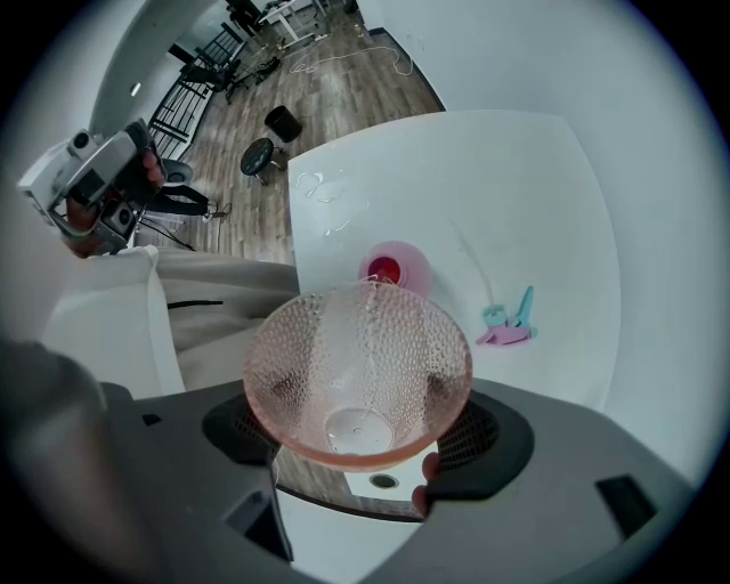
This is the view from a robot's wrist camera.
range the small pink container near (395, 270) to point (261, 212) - 165 centimeters
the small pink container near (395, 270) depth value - 11 centimeters
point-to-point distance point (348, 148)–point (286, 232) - 114 centimeters
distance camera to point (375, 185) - 26 centimeters
